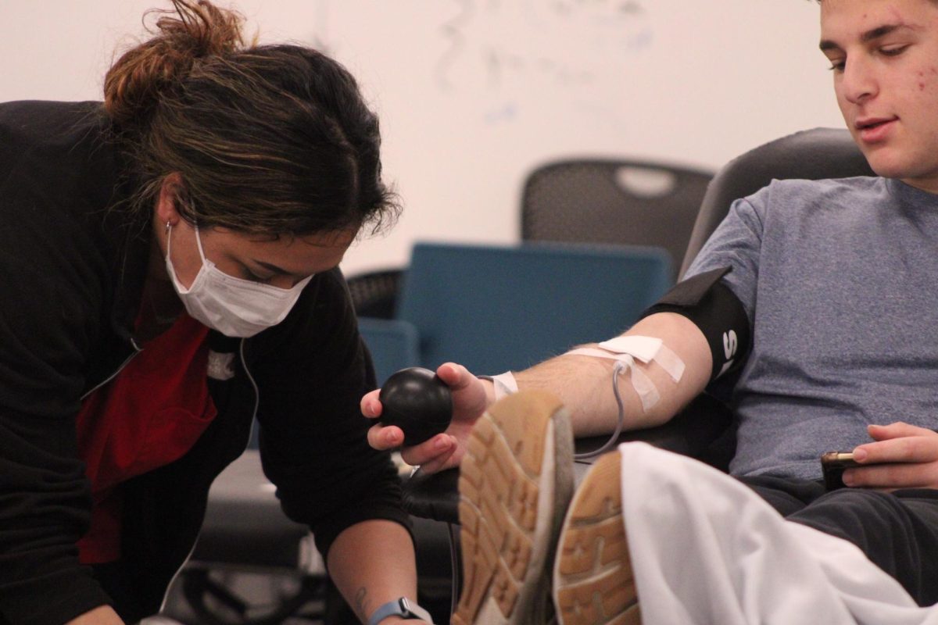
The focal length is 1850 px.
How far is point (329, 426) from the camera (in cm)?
206.5
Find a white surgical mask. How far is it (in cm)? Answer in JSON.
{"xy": [231, 298], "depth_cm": 189.1}
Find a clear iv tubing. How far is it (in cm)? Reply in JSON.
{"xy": [618, 426], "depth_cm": 192.3}
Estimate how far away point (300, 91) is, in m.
1.82
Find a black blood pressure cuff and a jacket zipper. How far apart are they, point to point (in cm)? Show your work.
Black blood pressure cuff: at (712, 316), depth ≈ 203.2 cm
Jacket zipper: at (252, 421), depth ≈ 208.5 cm
Offset in the image plane ≈ 52.5 cm
Depth offset = 208.5 - 203.2 = 5.3 cm
Total distance = sqrt(offset in the image plane^2 + depth offset^2) = sqrt(52.5^2 + 5.3^2) = 52.8 cm
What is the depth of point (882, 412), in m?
1.94
